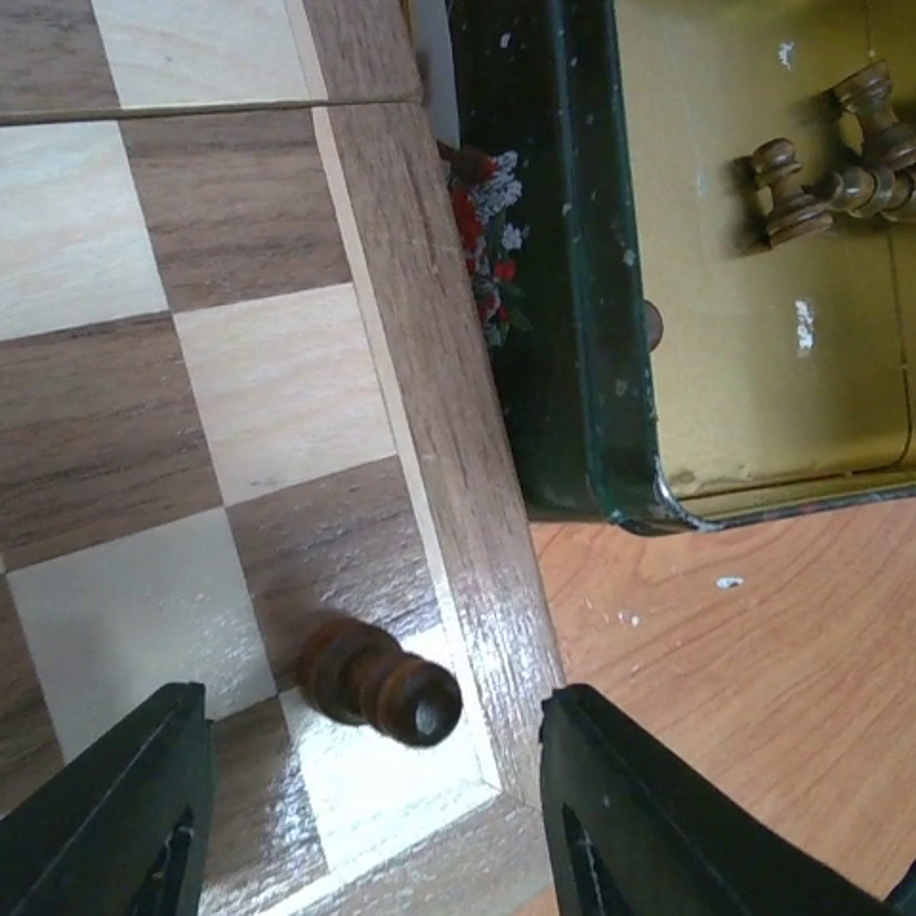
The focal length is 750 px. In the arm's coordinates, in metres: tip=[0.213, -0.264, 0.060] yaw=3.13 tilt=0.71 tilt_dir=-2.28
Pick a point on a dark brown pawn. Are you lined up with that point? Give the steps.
Dark brown pawn: at (359, 676)
Going straight down, the gripper lands at: (376, 732)
Error right in the image: about 0.002 m
Error up in the image: about 0.005 m
Image right, in the arm's axes = (cos(yaw), sin(yaw)) = (cos(3.13), sin(3.13)) = (-1.000, 0.012)
Image up, in the arm's axes = (-sin(yaw), cos(yaw)) = (-0.012, -1.000)
Move = error right * image right + error up * image up = 0.002 * (-1.000, 0.012) + 0.005 * (-0.012, -1.000) = (-0.002, -0.005) m
Goal = tip + move = (0.213, -0.264) + (-0.002, -0.005) = (0.211, -0.269) m
Distance to move = sqrt((-0.002)^2 + (-0.005)^2) = 0.005 m
Lined up (within 0.02 m)? 0.005 < 0.02, so yes
